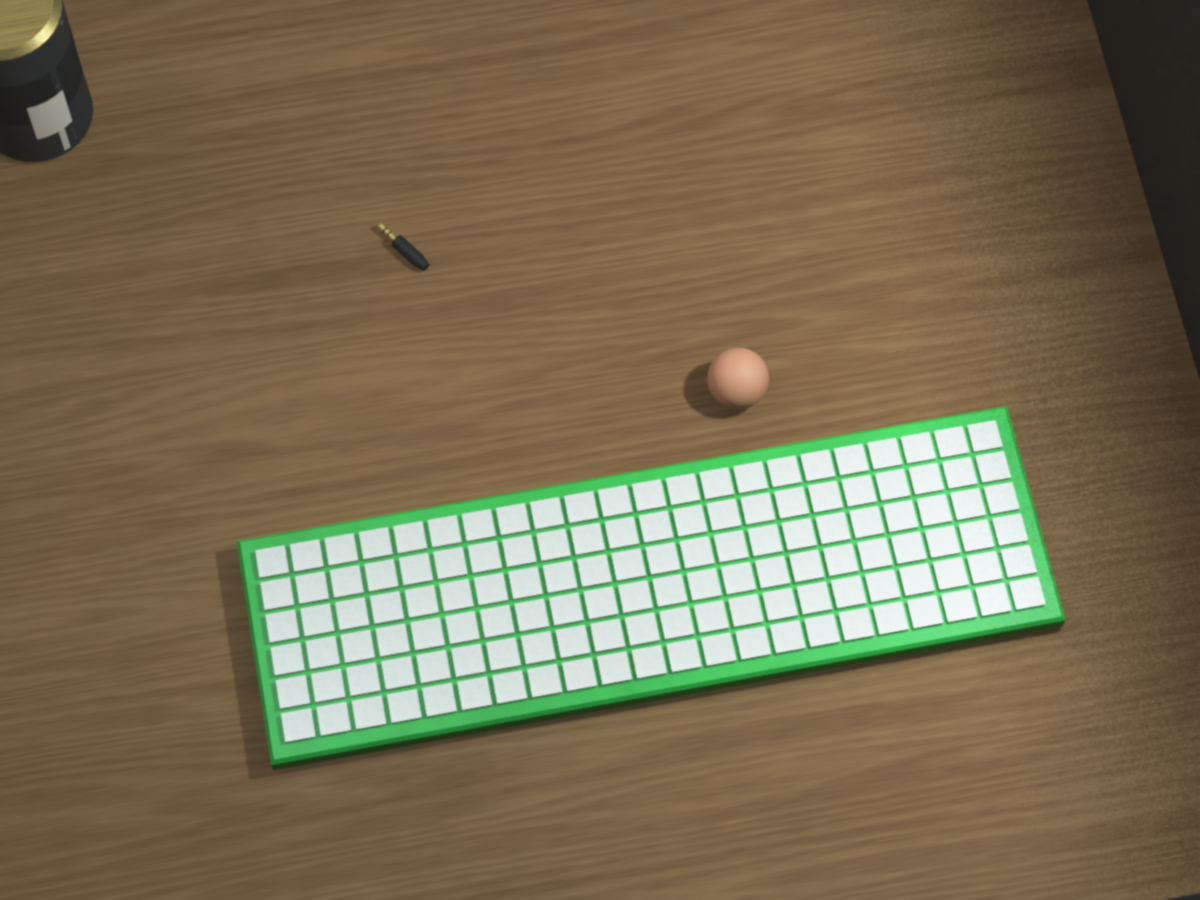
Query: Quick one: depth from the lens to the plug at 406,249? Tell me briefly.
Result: Depth: 1.67m.
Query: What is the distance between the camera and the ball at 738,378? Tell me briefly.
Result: 1.61m, roughly.
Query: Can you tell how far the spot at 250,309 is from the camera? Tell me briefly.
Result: Roughly 1.66m.
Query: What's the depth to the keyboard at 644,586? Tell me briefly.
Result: Looks like 1.58m.
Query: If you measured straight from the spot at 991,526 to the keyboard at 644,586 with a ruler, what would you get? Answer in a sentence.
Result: I get 0.19m.
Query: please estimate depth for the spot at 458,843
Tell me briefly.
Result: 1.54m or so.
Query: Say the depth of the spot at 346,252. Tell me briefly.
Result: Approximately 1.68m.
